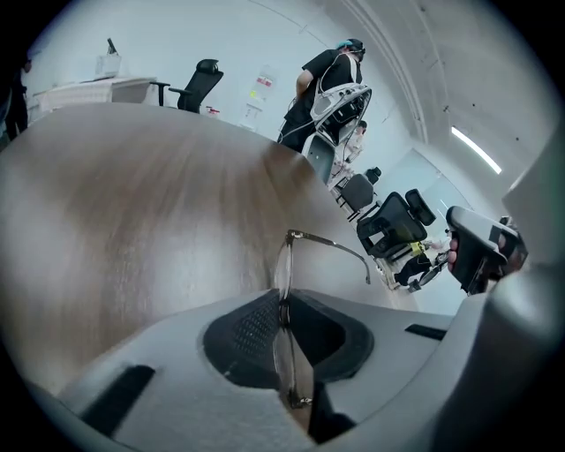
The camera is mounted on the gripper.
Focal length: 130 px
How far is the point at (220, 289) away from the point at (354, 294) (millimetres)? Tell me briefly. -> Approximately 236 mm.
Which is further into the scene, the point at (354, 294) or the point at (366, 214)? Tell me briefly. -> Farther: the point at (366, 214)
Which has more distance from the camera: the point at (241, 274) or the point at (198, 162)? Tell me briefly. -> The point at (198, 162) is the farther one.
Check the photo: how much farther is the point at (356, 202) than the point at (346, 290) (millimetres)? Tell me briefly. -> Around 1424 mm deeper.
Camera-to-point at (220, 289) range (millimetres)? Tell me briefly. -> It's about 127 mm away.
